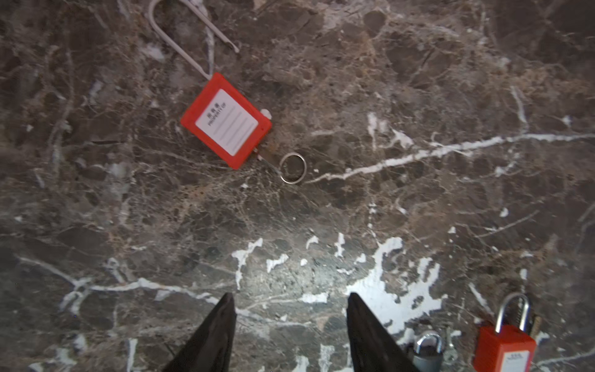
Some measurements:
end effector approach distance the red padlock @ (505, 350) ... 0.045 meters.
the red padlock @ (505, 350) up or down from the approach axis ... Down.
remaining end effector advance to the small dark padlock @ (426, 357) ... 0.045 meters.
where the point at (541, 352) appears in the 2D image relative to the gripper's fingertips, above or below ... Below.
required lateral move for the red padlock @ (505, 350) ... Right.
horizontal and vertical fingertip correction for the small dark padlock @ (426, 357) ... Right 0.131 meters; down 0.135 meters.
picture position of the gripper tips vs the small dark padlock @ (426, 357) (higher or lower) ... Higher.
